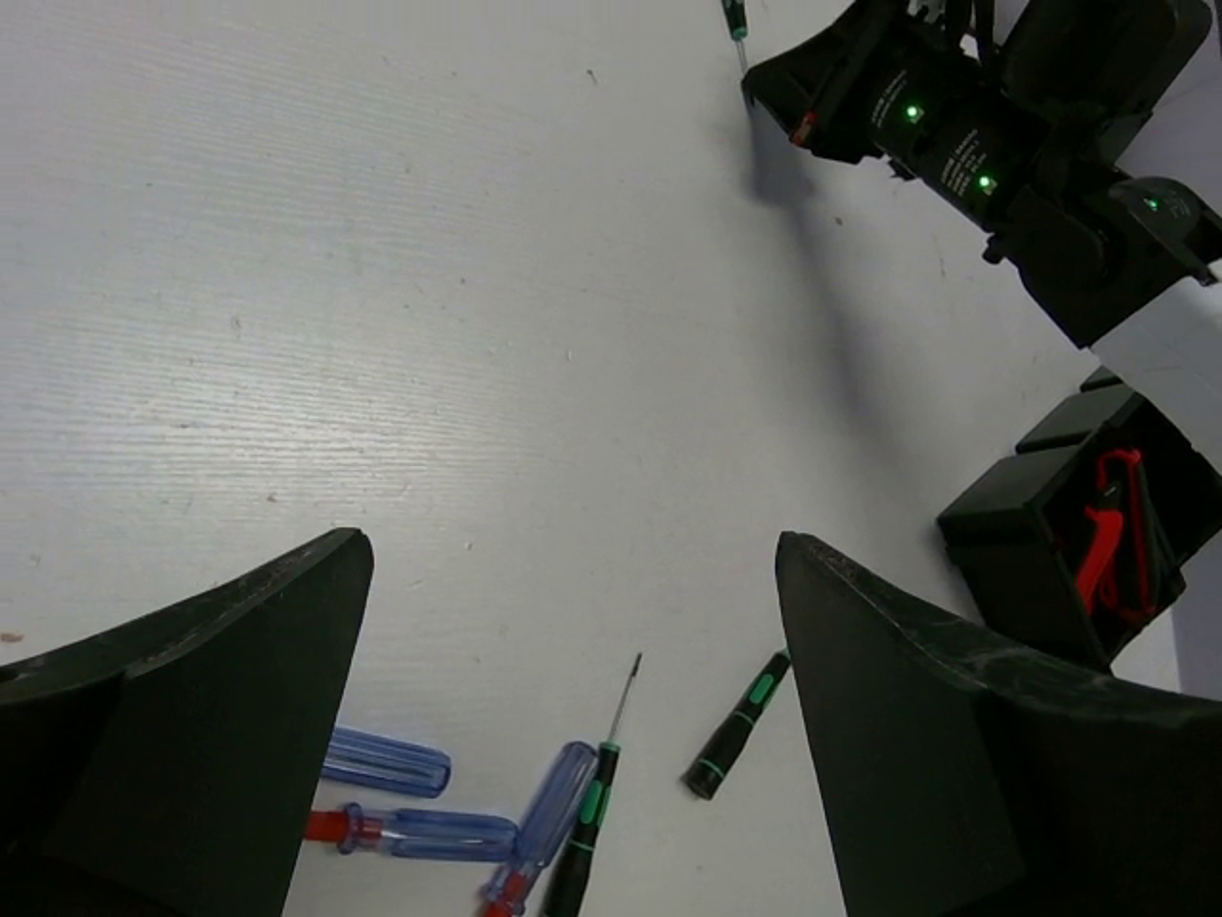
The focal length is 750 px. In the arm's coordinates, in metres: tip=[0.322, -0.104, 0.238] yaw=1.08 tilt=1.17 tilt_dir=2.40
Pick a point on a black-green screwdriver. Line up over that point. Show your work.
Black-green screwdriver: at (569, 870)
Going straight down, the gripper lands at: (339, 594)
Offset right in the image ≈ 0.116 m
Offset up in the image ≈ -0.131 m
Image right, in the arm's axes = (cos(yaw), sin(yaw)) = (cos(1.08), sin(1.08)) = (0.471, 0.882)
Image up, in the arm's axes = (-sin(yaw), cos(yaw)) = (-0.882, 0.471)
Move = offset right × image right + offset up × image up = 0.116 × (0.471, 0.882) + (-0.131) × (-0.882, 0.471) = (0.170, 0.041) m
New position = tip + move = (0.322, -0.104) + (0.170, 0.041) = (0.492, -0.063) m
Length of the move = √(0.170² + 0.041²) = 0.175 m
Lined up to begin with (within 0.02 m)? 0.175 ≥ 0.02, so no
